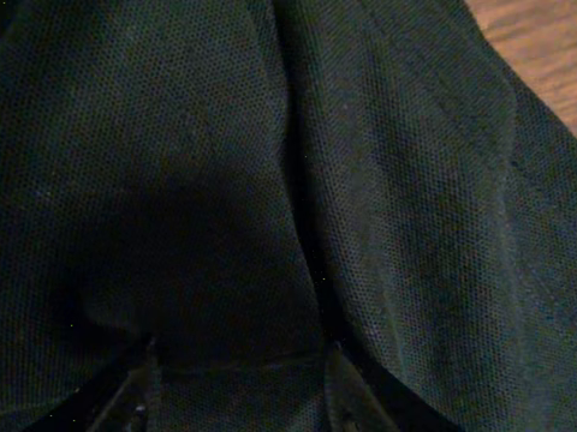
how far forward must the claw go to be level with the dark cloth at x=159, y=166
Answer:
About 1.4 centimetres, forward only.
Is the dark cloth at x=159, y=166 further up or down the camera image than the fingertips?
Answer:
The dark cloth at x=159, y=166 is further up in the camera image.
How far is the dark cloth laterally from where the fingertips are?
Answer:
Probably 1.9 centimetres to the left.
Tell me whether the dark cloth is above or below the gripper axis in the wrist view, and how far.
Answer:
4.4 centimetres up in the tool frame.
